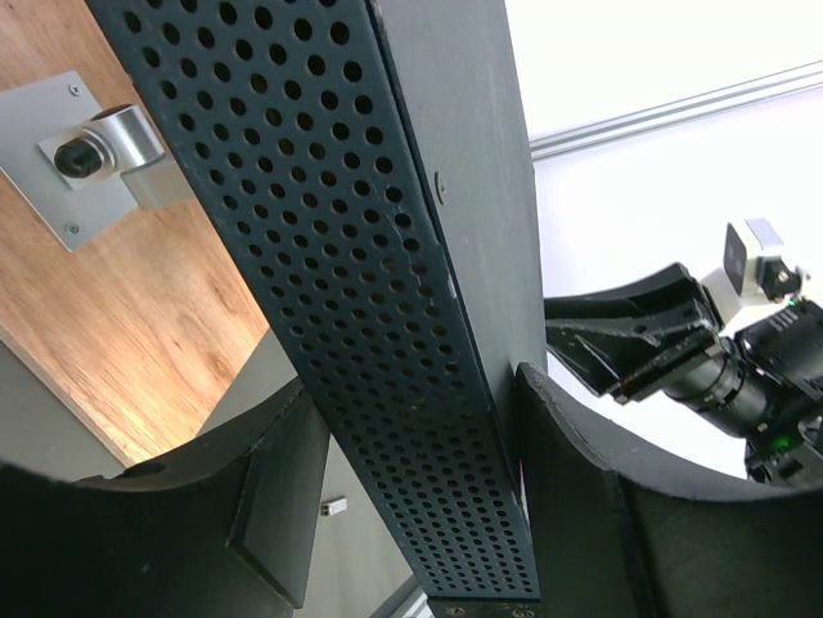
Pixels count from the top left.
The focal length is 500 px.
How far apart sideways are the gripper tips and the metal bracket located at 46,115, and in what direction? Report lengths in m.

left: 0.258 m

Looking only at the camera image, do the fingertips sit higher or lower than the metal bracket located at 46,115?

lower

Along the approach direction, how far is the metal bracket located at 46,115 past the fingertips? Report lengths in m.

about 0.237 m

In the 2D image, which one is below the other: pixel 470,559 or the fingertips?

pixel 470,559

